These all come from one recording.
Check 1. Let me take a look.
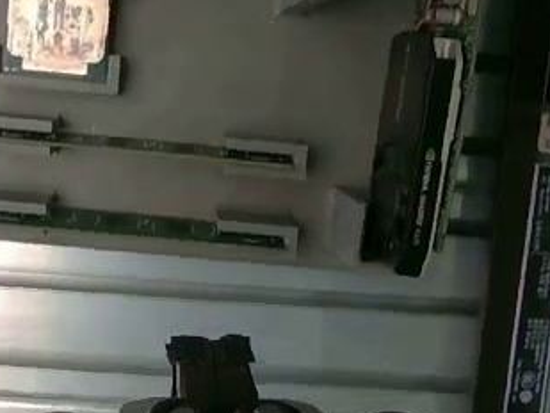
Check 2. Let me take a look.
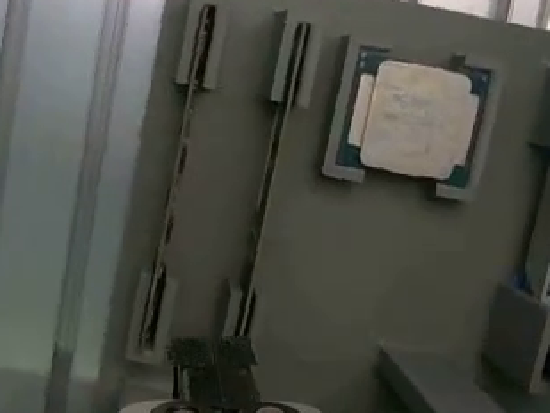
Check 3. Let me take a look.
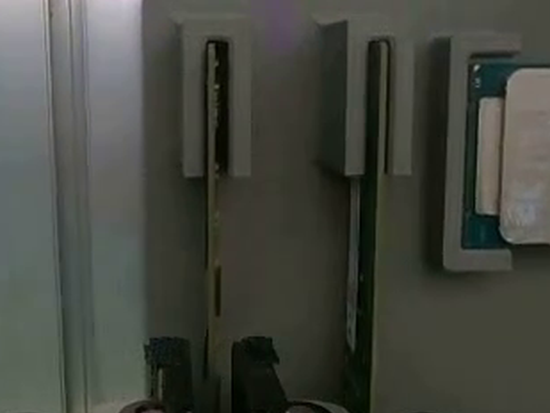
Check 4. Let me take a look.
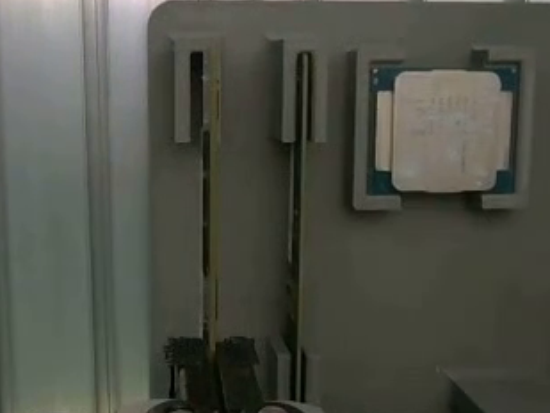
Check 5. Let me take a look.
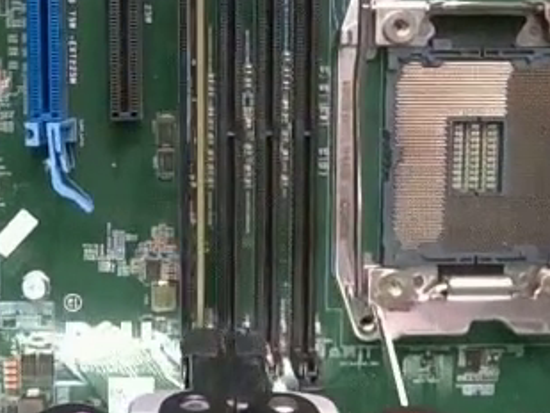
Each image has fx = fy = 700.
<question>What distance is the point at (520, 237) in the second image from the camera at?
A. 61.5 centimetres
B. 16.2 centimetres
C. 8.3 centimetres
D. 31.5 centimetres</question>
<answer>D</answer>
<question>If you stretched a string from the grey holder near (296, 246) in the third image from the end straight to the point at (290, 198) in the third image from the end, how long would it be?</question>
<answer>1.3 centimetres</answer>
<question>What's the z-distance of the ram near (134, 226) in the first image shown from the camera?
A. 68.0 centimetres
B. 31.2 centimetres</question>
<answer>B</answer>
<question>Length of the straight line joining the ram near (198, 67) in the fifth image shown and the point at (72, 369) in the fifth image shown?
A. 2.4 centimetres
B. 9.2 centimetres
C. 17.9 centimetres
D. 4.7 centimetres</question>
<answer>B</answer>
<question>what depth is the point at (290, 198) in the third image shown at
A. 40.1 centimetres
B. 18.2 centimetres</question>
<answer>B</answer>
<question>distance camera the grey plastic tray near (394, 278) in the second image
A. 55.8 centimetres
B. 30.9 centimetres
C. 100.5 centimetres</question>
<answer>B</answer>
